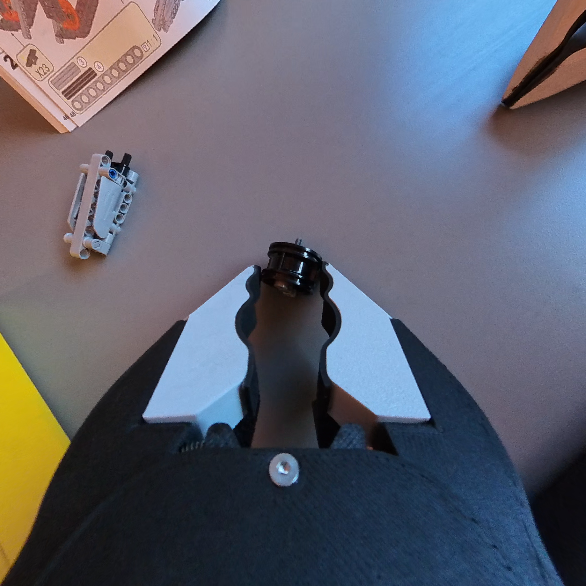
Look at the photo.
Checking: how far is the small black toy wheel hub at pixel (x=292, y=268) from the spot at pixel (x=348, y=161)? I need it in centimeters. About 9.1 cm
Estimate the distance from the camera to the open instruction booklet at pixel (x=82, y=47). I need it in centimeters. About 18.7 cm
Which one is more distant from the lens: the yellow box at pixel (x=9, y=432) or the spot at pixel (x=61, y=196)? The spot at pixel (x=61, y=196)
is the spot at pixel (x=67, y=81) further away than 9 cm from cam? Yep
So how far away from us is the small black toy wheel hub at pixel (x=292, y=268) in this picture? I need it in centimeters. About 12.9 cm
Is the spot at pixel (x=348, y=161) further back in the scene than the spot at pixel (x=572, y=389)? Yep
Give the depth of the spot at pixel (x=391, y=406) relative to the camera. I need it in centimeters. About 6.6 cm
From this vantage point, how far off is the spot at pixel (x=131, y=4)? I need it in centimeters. About 18.0 cm
